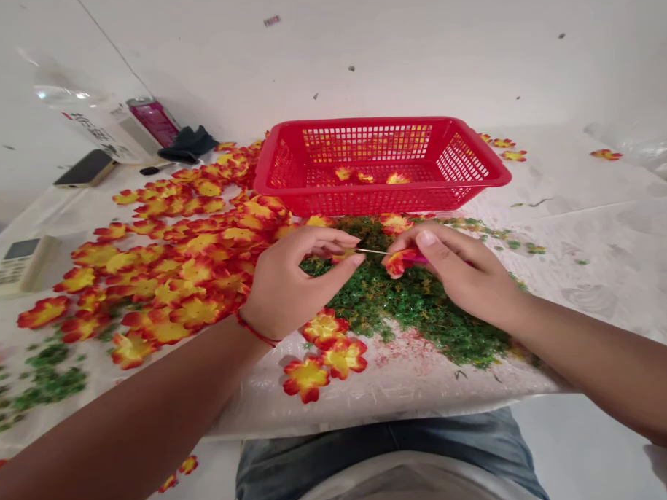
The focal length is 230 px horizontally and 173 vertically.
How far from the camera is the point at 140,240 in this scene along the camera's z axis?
1.266 ft

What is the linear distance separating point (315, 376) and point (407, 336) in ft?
0.38

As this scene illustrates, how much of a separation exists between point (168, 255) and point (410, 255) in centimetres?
33.4

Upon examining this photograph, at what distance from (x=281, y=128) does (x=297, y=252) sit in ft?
1.13

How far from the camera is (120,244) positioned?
392 millimetres

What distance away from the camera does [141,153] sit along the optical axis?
0.49m

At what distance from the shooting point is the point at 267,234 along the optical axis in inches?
13.31

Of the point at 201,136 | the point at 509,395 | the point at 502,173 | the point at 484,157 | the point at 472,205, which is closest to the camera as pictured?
the point at 509,395

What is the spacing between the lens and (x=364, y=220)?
1.140 ft

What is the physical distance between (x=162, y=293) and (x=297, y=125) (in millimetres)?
415

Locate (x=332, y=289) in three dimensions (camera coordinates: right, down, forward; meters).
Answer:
(-0.001, 0.049, 0.213)

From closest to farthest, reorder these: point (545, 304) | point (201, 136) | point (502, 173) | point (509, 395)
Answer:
point (545, 304) < point (509, 395) < point (502, 173) < point (201, 136)

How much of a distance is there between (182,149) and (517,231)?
0.65m

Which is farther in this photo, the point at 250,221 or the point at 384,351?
the point at 250,221

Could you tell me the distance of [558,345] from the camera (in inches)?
6.95

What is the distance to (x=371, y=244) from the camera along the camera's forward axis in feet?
1.06

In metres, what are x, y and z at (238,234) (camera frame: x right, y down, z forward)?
(-0.122, -0.027, 0.309)

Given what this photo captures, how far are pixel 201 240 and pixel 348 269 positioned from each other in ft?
0.68

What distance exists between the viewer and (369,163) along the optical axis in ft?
1.51

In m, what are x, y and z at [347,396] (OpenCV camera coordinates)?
(0.014, 0.197, 0.229)

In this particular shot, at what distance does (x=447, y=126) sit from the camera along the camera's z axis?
40.6 cm

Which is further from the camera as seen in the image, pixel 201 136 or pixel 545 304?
pixel 201 136

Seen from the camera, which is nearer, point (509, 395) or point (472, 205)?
point (509, 395)
